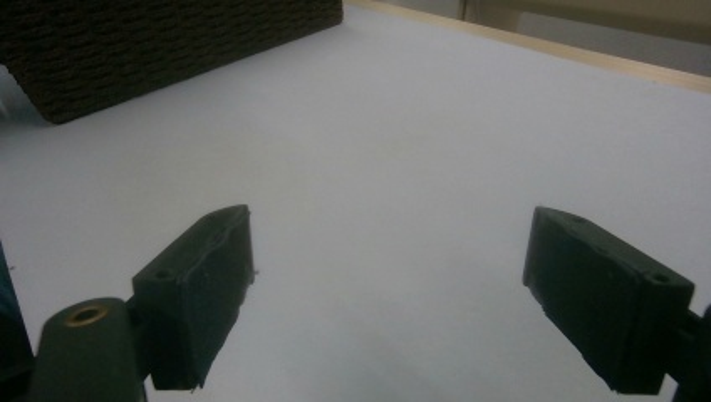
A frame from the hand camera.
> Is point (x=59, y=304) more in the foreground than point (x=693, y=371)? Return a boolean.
false
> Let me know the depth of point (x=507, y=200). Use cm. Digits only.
23.9
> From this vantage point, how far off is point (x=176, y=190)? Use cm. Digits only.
26.6
